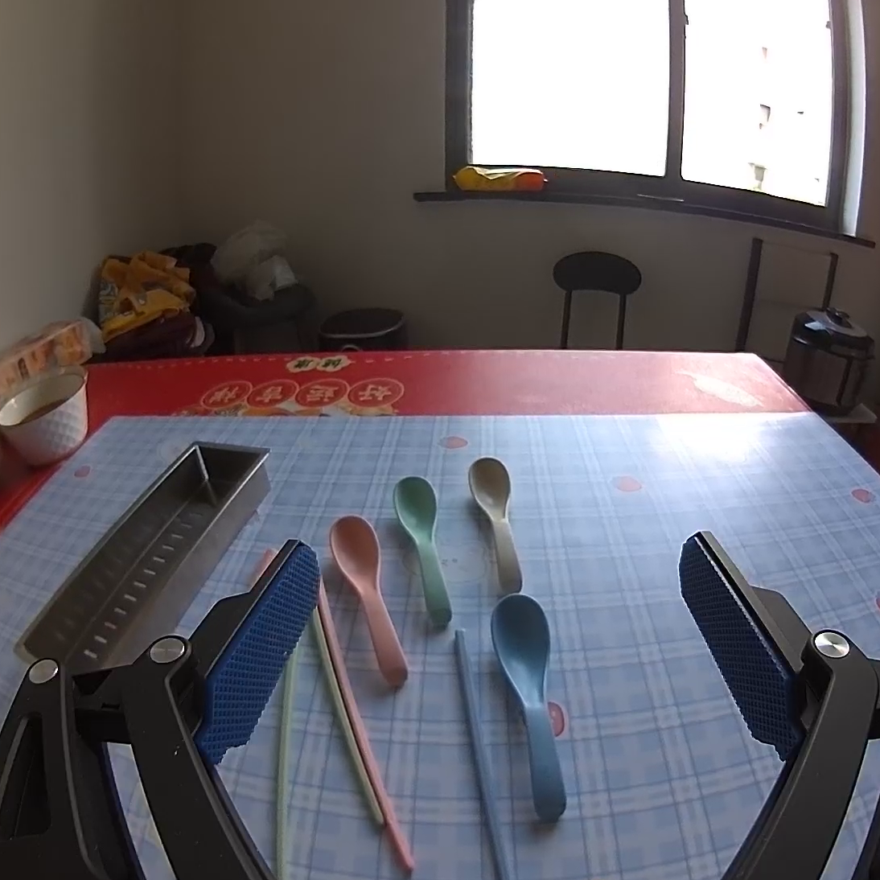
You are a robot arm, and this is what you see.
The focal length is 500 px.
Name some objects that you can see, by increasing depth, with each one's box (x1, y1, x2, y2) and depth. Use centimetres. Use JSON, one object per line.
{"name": "blue spoon", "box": [491, 594, 566, 823], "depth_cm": 29.4}
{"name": "metal tray", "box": [16, 442, 269, 672], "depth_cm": 31.1}
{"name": "pink spoon", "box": [329, 516, 409, 688], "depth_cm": 36.2}
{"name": "green spoon", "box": [393, 476, 452, 629], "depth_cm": 41.2}
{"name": "beige spoon", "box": [468, 457, 522, 594], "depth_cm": 43.7}
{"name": "pressure cooker", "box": [783, 308, 874, 415], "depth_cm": 113.0}
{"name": "black chair", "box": [553, 251, 642, 349], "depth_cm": 131.7}

